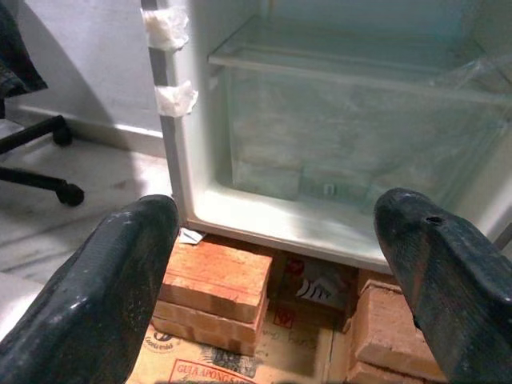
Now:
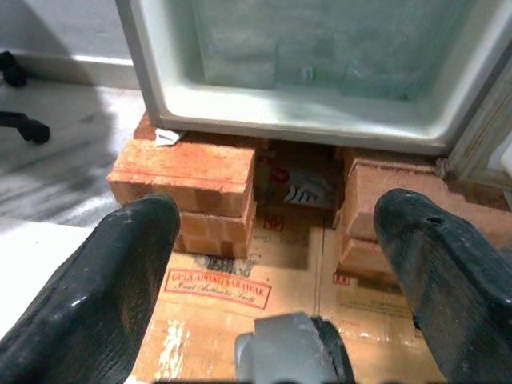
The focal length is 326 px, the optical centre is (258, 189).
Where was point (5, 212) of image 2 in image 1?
[30, 274]
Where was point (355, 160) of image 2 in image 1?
[369, 280]
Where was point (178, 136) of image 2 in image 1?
[201, 236]
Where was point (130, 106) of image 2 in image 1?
[160, 174]
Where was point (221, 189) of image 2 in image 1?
[236, 299]
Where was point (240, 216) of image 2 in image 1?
[251, 322]
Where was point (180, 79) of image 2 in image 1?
[209, 184]
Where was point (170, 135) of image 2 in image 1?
[193, 235]
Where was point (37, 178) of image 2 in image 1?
[64, 241]
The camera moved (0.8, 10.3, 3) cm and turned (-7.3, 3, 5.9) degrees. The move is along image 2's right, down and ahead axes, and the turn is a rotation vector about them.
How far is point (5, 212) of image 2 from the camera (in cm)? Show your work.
Same point in image 1: (30, 274)
Lens distortion: small
Without the rotation = (30, 274) rotated by (7.3, -3, -5.9) degrees = (19, 257)
Parallax in y = 257 - 212 = 45 px
Pixels from centre = 257 - 189 = 68 px
Depth = (focal length · move down - pixels from centre · move ahead) / parallax = (326 · 10.3 - 68 · 3) / 45 = (3357.8 - 204) / 45 = 3153.8 / 45 = 70.1 cm
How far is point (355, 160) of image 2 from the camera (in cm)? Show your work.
Same point in image 1: (369, 280)
Lens distortion: small
Without the rotation = (369, 280) rotated by (7.3, -3, -5.9) degrees = (354, 225)
Parallax in y = 225 - 160 = 65 px
Pixels from centre = 225 - 189 = 36 px
Depth = (focal length · move down - pixels from centre · move ahead) / parallax = (326 · 10.3 - 36 · 3) / 65 = (3357.8 - 108) / 65 = 3249.8 / 65 = 50.0 cm
